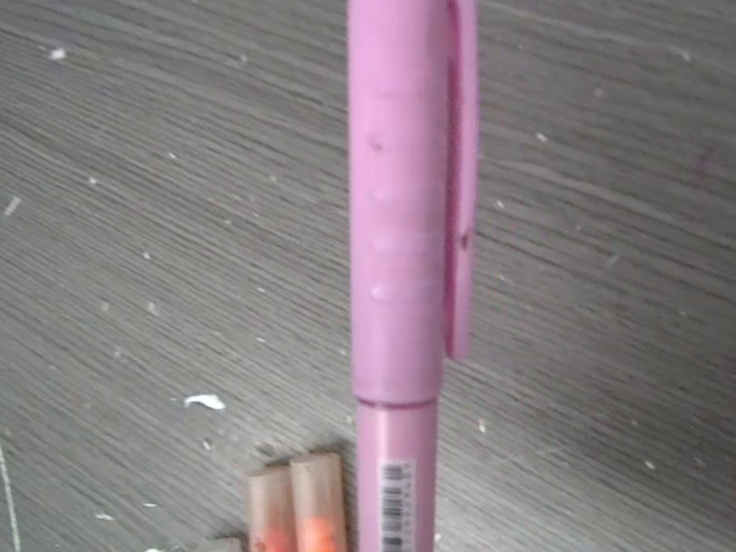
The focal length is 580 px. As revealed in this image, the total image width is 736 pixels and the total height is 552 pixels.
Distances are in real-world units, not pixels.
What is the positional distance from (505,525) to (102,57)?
20.5 centimetres

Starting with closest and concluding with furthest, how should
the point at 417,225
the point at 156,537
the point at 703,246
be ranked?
the point at 417,225
the point at 703,246
the point at 156,537

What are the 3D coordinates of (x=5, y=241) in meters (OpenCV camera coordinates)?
(-0.143, -0.011, 0.240)

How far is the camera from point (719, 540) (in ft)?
0.445

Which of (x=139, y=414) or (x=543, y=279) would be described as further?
(x=139, y=414)

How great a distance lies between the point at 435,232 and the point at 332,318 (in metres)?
0.112

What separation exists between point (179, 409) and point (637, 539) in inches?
5.99

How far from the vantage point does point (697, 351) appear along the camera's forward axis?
14.1cm

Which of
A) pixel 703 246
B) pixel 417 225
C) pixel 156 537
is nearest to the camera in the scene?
pixel 417 225

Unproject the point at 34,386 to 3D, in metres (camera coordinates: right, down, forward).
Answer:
(-0.131, 0.042, 0.231)

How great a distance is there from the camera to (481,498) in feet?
0.525

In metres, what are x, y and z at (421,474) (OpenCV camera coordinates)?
(0.007, 0.025, 0.075)

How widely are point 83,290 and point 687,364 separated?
205 millimetres

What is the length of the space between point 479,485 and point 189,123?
0.147 m

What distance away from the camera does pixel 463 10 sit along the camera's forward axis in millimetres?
76

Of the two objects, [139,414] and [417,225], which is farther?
[139,414]

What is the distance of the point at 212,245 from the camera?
0.201m

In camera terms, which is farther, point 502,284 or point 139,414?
point 139,414

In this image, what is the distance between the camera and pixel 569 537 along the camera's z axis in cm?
15.0

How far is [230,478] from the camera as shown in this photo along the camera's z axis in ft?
0.637

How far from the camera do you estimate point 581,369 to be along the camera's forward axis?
152mm

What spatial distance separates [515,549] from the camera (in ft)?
0.509

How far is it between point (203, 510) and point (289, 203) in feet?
0.340
